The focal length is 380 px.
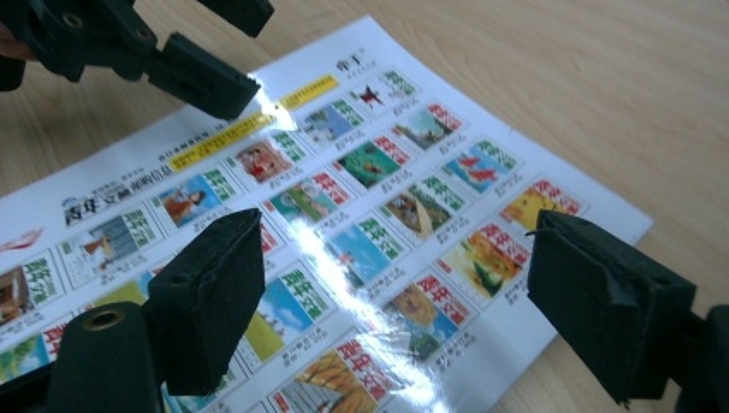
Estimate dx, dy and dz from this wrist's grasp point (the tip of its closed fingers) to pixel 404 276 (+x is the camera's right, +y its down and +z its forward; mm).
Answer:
(7, 19, 26)

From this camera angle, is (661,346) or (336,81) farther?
(336,81)

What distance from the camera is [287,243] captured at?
0.147 meters

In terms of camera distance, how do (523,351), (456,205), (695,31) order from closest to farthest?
(523,351) < (456,205) < (695,31)

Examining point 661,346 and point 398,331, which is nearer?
point 661,346

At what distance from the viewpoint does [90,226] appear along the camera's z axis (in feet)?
0.500

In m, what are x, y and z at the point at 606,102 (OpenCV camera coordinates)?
(0.148, -0.063, 0.226)

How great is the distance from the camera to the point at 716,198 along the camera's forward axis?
0.180 m

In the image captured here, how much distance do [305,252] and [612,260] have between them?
0.103 meters

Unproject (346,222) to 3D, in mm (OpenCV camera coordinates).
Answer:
(-7, 7, 153)

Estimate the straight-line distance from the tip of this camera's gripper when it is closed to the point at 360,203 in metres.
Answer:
0.048

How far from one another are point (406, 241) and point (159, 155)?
4.80 inches

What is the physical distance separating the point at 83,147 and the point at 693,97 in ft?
1.186

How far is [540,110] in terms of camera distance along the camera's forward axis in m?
0.221

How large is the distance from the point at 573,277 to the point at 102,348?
0.086m

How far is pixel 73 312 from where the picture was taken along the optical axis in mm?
132

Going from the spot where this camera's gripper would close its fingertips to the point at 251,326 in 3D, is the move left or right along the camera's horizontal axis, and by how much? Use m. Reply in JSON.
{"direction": "left", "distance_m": 0.047}

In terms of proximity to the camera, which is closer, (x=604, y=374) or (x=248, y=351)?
(x=604, y=374)

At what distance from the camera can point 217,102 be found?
15.8 centimetres

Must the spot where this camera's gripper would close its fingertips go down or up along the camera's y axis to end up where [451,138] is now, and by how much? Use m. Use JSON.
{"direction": "up", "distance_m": 0.039}

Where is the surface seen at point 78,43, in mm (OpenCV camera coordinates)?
(-95, -54, 124)

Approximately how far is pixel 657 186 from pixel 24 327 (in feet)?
0.906

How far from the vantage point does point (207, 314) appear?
2.59 inches

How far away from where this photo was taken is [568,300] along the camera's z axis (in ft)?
0.263

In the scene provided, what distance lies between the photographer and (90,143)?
20.9 centimetres

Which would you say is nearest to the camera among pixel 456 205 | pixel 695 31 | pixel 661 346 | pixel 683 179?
pixel 661 346

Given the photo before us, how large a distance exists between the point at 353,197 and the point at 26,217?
137 mm
